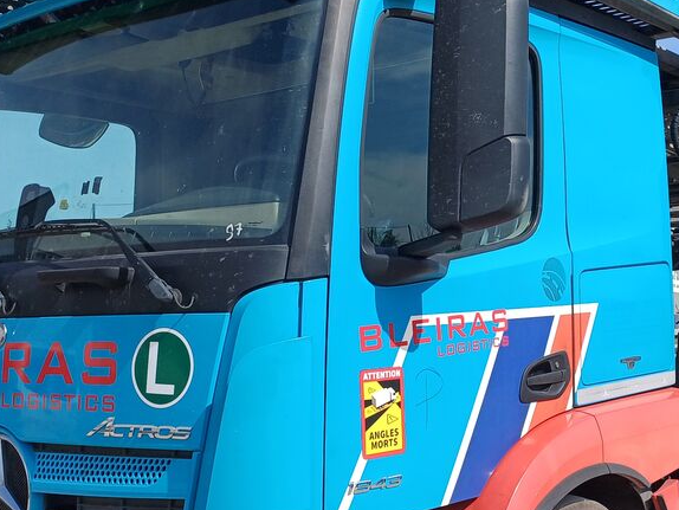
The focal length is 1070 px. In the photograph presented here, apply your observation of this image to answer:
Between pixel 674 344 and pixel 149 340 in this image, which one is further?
pixel 674 344

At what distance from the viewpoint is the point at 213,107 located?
319 cm

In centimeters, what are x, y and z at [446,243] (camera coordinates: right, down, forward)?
(31, -3, 311)

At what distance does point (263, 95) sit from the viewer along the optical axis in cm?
309

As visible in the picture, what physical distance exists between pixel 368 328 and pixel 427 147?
60cm

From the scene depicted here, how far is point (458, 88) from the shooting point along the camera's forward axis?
2935 mm

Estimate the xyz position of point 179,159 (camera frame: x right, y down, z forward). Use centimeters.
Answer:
(-46, -27, 321)

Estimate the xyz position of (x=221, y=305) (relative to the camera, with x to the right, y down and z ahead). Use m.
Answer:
(-0.30, 0.13, 2.83)

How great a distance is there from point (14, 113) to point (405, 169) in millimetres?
1436

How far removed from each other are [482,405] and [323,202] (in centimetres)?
85

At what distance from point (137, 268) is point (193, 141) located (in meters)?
0.44

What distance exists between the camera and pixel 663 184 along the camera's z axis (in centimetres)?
422

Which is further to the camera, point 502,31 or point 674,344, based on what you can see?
point 674,344

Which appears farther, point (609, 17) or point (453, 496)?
point (609, 17)

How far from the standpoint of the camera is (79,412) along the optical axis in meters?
3.03

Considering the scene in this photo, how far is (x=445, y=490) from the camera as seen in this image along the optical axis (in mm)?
3171

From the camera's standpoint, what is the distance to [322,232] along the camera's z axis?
2.91m

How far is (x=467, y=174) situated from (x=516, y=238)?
604mm

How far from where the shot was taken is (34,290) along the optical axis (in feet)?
10.6

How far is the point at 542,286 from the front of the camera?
3506 mm

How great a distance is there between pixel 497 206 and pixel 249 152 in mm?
710
